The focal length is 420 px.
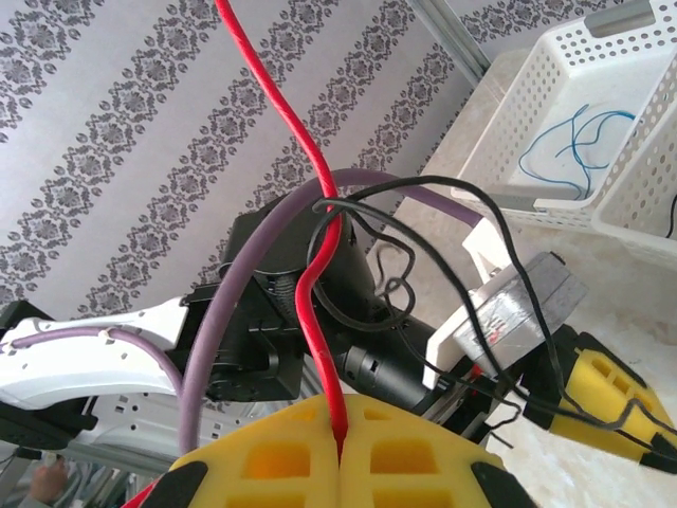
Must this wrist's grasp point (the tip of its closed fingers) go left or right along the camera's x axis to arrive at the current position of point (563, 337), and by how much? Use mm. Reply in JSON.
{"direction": "right", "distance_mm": 120}

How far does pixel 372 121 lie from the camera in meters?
0.822

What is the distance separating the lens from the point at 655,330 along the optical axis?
1.269 feet

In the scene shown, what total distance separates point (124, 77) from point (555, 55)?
0.653 m

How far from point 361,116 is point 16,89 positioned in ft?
1.800

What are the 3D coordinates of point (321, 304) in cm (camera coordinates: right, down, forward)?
(-0.9, 2.3, 21.4)

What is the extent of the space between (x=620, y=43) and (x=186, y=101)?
636 mm

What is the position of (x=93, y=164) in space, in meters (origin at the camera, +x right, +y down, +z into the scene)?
(-0.378, -0.145, 0.637)

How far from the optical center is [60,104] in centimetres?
60.0

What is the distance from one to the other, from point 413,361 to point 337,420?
5.90 inches

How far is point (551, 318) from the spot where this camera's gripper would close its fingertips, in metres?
0.118

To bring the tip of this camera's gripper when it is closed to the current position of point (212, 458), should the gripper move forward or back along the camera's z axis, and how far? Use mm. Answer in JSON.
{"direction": "back", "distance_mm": 28}

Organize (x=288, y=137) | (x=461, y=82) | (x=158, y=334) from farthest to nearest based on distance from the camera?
(x=461, y=82) → (x=288, y=137) → (x=158, y=334)

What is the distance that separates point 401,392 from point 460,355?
0.037 metres

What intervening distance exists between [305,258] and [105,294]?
62.5cm

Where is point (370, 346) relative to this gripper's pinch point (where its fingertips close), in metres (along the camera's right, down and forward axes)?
(0.017, 0.014, 0.140)

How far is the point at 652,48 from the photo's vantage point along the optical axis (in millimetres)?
531

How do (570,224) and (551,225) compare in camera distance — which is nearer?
(570,224)

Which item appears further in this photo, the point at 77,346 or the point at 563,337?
the point at 77,346

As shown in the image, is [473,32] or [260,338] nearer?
[260,338]

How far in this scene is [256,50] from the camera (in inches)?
27.47

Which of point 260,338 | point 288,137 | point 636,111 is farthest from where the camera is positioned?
point 288,137

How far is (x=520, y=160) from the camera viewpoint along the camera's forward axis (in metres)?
0.626

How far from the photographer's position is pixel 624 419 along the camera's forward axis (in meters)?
0.201

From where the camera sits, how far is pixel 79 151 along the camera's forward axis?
0.624m

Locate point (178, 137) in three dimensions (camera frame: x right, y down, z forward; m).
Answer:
(-0.263, -0.199, 0.679)

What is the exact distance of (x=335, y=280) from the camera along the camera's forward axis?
0.205 meters
